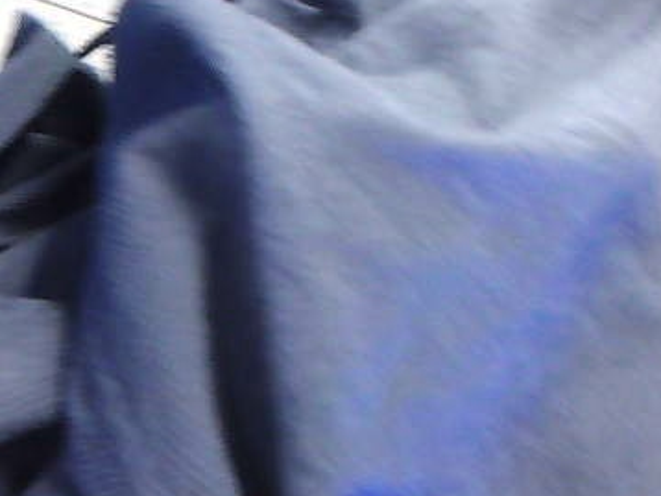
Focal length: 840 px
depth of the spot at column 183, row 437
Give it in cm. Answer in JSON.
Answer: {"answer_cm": 14.4}
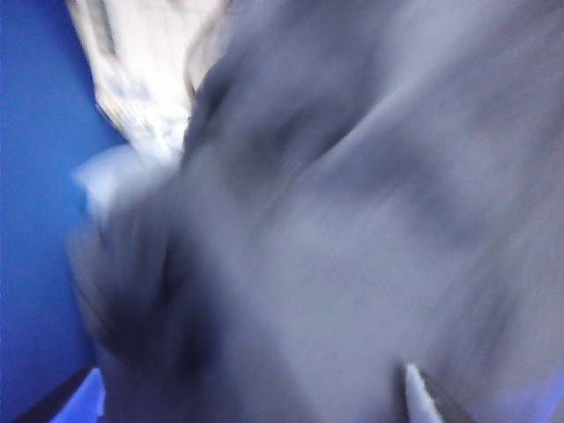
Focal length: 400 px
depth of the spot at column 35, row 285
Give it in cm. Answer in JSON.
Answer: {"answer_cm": 23.6}
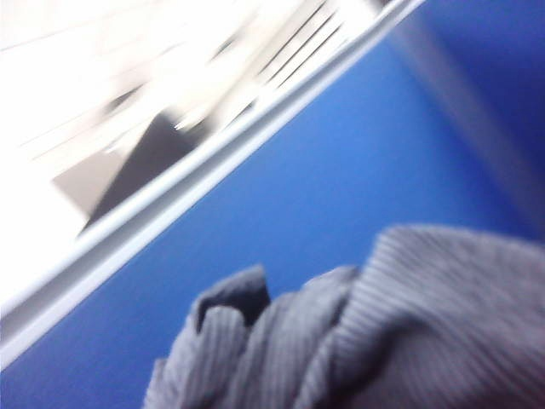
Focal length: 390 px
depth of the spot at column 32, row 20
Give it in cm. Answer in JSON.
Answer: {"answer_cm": 138.6}
